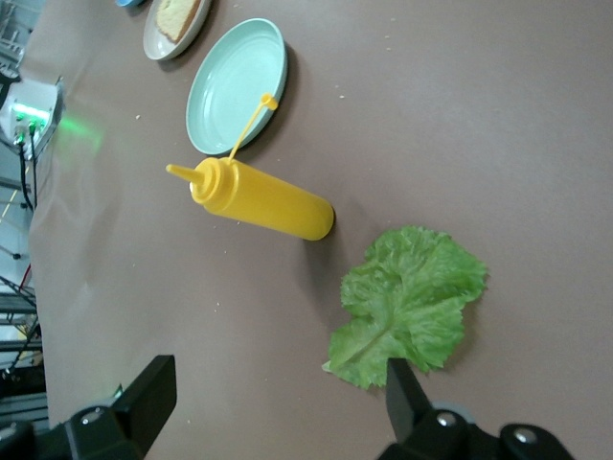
| Distance (the yellow squeeze bottle at (233,191), the lettuce leaf at (405,297)) (millimetres) | 168 |
| the yellow squeeze bottle distance from viewpoint (millimetres) | 288 |
| the lettuce leaf span across (millimetres) | 110 |
